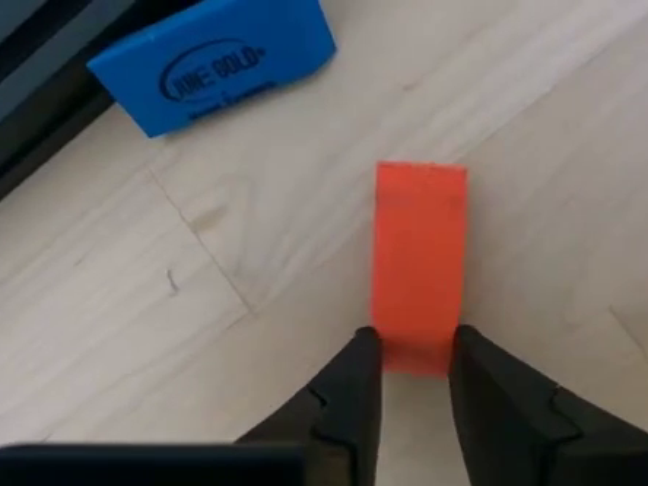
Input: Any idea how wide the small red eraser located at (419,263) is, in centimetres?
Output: 1.8 cm
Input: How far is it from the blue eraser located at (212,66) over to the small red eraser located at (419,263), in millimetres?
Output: 59 mm
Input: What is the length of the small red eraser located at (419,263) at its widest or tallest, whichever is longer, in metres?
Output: 0.042 m
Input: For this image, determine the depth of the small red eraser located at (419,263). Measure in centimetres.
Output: 9.2 cm
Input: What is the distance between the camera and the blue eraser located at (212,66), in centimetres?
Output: 9.7 cm
